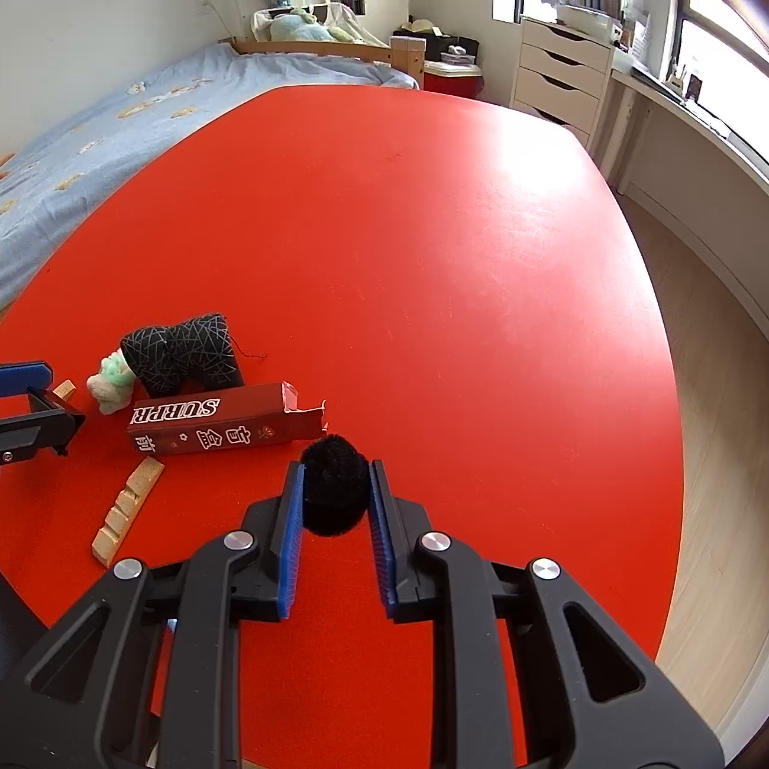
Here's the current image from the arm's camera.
Operator: If the wrist turned the camera away from the box at column 259, row 414, would it be turning left or right?
Robot: Right
Operator: To drop the box at column 259, row 414 out of the shot soonest, which way should the camera pan, right or left?
Robot: Right
